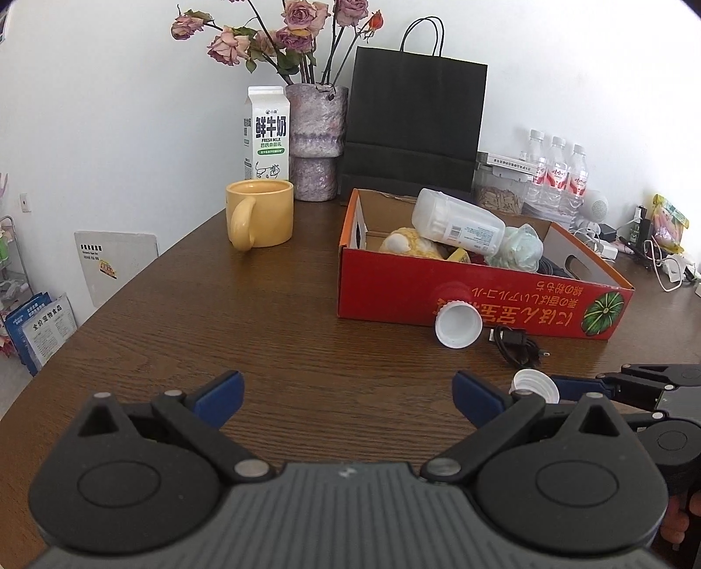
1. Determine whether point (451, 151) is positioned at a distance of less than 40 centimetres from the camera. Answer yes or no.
no
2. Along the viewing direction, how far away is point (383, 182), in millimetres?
607 millimetres or so.
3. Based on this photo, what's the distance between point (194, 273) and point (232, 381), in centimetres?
roughly 27.8 centimetres
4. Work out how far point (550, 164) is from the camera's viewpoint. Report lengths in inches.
It's 23.5 inches away.
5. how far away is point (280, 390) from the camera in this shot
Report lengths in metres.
Estimated at 0.221 metres.
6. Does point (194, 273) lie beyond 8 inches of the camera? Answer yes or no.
yes
